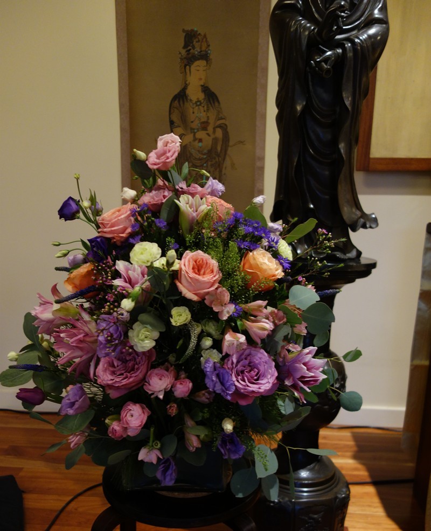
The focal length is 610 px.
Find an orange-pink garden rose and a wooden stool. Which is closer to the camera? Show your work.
Orange-pink garden rose: at (197, 275), depth ≈ 102.8 cm
Wooden stool: at (172, 509), depth ≈ 115.6 cm
Compare the depths: 102.8 < 115.6
Answer: orange-pink garden rose
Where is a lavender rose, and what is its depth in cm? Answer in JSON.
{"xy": [251, 374], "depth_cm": 103.6}
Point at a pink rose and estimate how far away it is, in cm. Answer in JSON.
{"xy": [124, 371], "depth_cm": 103.9}
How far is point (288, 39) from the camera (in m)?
1.69
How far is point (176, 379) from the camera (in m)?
1.08
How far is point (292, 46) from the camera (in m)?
1.69
